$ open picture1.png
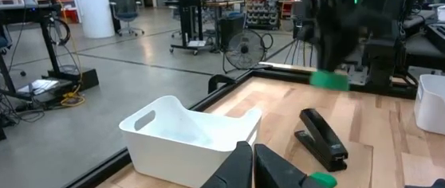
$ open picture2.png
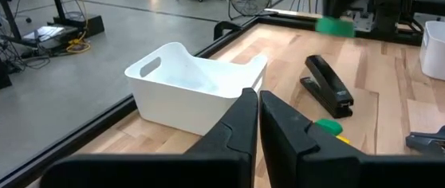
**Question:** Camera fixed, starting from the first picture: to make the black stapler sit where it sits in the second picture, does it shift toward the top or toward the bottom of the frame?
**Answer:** toward the top

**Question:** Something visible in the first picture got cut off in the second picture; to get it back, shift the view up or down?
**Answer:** up

